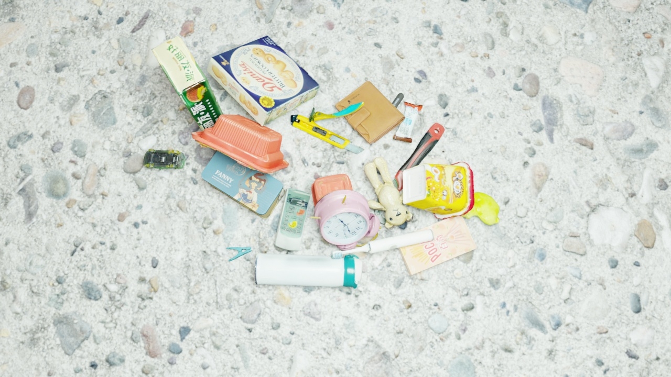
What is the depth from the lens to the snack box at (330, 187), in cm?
104.6
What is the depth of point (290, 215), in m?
1.044
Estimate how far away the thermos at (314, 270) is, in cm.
101.6
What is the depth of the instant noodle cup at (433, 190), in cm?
101.6
